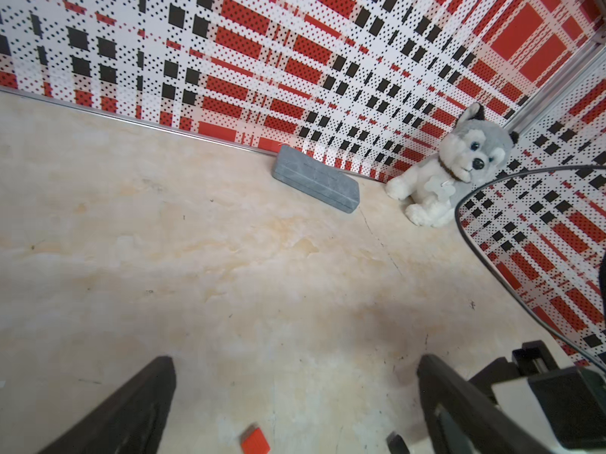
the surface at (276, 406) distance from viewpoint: 8.9in
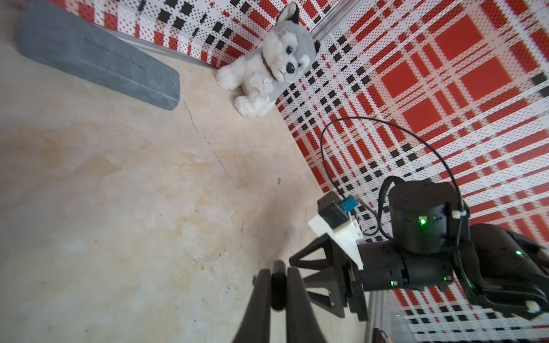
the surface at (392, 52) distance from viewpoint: 21.6in
